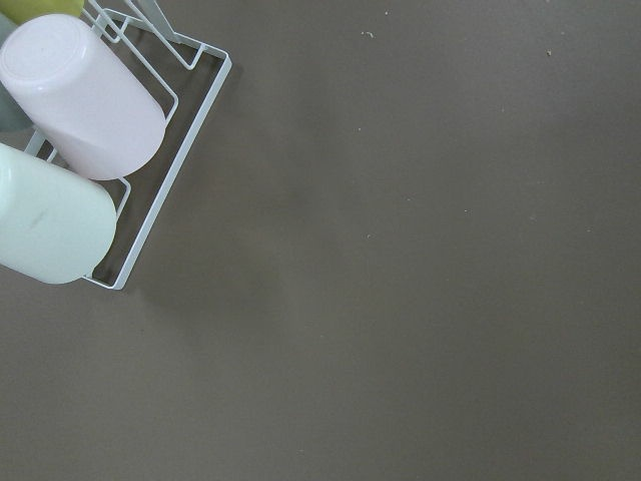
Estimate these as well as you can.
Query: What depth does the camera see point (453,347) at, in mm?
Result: roughly 376 mm
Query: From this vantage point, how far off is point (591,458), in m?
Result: roughly 0.36 m
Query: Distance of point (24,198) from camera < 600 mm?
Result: yep
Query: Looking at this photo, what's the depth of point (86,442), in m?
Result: roughly 0.38 m
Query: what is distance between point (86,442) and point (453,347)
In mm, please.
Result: roughly 307 mm
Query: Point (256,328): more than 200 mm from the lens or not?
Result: yep
